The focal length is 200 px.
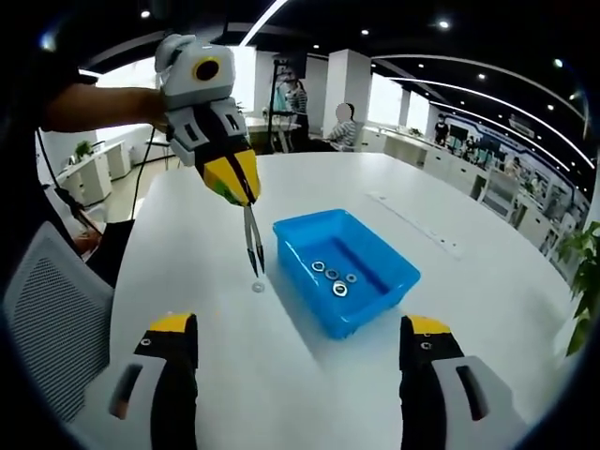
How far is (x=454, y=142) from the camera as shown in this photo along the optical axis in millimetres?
3154

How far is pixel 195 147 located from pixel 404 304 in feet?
0.975

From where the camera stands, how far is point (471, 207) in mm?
557

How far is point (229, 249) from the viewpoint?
292mm

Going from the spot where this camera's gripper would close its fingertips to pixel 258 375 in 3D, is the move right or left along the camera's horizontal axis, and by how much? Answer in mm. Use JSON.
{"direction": "left", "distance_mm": 44}

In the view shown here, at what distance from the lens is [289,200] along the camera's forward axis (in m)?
0.442

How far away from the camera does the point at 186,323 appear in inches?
3.53

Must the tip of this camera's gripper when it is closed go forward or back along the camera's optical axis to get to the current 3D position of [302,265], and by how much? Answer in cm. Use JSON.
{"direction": "forward", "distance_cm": 8.4}

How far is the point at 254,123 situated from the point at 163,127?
2427mm

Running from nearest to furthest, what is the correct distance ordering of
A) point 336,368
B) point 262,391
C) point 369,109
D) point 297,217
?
point 262,391 < point 336,368 < point 297,217 < point 369,109

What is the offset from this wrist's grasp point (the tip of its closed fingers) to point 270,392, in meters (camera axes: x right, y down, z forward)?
(-0.032, 0.086, 0.007)

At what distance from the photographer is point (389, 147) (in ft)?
9.051

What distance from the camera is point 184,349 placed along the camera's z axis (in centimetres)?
6.8

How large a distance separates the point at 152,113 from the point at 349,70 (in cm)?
444.9

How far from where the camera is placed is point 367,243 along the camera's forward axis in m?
0.272

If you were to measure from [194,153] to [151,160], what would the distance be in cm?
463.0

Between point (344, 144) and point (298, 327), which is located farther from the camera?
point (344, 144)

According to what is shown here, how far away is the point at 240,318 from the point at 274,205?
0.263 metres

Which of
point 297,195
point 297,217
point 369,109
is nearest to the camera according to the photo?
point 297,217

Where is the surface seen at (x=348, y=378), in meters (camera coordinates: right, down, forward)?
(0.046, 0.144, 0.148)

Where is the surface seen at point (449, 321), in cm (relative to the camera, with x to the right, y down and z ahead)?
(20.4, 12.7, 19.3)

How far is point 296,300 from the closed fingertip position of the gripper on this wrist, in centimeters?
10.5

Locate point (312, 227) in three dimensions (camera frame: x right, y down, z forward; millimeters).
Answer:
(18, -3, 300)

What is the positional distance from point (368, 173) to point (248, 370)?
692 mm

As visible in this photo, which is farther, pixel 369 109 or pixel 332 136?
pixel 369 109

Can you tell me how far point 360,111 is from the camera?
3714 millimetres

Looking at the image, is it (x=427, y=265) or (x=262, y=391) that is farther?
(x=427, y=265)
